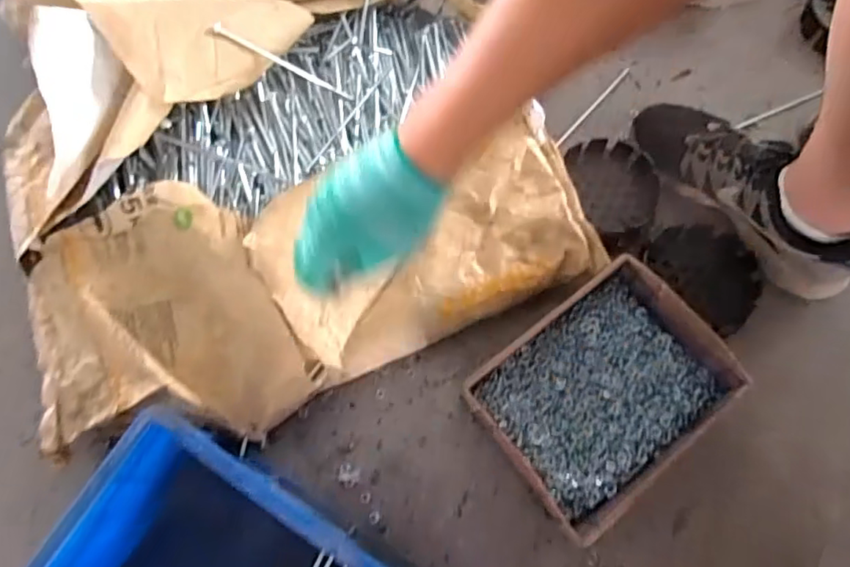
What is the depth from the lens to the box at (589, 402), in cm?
58.6
